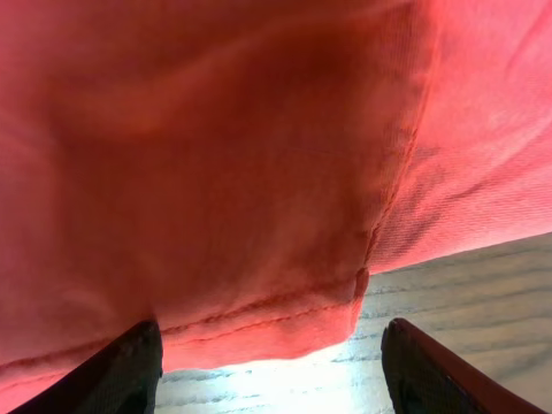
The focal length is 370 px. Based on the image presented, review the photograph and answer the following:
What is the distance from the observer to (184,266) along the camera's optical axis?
10.9 cm

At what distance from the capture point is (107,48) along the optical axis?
91 mm

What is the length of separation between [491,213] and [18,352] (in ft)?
0.492

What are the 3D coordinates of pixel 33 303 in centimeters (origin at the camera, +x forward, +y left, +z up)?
(10.6, 7.0, -2.8)

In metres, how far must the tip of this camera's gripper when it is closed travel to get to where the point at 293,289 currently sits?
0.023

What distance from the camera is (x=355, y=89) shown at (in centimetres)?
10.3

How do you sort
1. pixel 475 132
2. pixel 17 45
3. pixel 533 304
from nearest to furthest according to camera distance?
pixel 17 45
pixel 475 132
pixel 533 304

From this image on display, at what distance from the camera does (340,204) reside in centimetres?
11.1

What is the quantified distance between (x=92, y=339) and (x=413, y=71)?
122 mm

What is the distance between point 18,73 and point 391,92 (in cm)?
9.6

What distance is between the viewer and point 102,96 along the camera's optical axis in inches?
3.73

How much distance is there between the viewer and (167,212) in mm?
105

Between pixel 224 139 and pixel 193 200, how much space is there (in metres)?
0.019

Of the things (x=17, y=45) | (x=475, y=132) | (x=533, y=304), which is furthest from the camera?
(x=533, y=304)

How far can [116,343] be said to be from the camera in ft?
0.253

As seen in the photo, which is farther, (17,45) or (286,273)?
(286,273)

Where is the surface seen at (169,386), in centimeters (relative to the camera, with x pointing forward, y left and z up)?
(12.4, 3.6, -6.0)

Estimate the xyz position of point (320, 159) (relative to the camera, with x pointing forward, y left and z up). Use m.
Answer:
(0.108, -0.013, 0.014)

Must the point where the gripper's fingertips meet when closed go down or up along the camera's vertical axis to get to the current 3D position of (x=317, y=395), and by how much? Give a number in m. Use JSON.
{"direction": "down", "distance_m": 0.034}

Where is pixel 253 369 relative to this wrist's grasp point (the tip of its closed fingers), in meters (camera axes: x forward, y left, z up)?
(0.031, 0.006, -0.021)

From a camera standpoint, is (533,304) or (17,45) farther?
(533,304)

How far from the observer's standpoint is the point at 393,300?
12.7 cm

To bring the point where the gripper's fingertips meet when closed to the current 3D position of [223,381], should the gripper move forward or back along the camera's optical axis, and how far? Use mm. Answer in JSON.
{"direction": "forward", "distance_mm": 31}

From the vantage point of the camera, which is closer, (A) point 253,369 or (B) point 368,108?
(B) point 368,108

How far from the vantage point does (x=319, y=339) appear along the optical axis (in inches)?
4.81

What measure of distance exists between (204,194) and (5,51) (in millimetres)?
59
